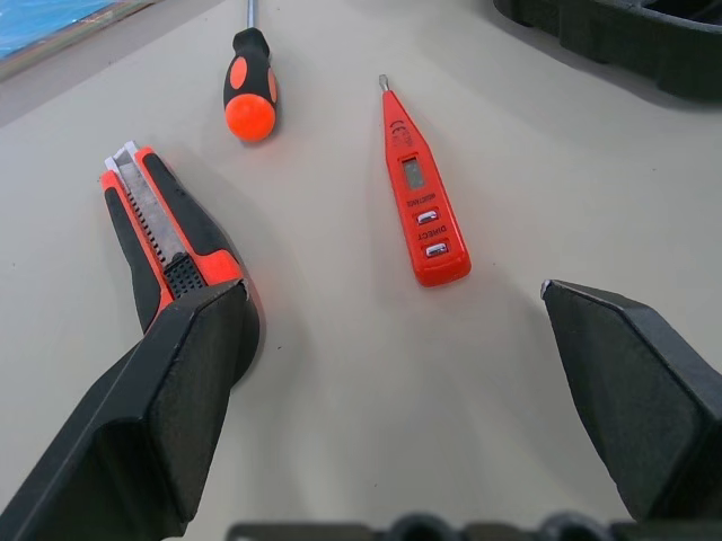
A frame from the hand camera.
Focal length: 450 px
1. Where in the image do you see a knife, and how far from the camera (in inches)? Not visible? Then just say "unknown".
(170, 242), 6.3 in
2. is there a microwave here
No.
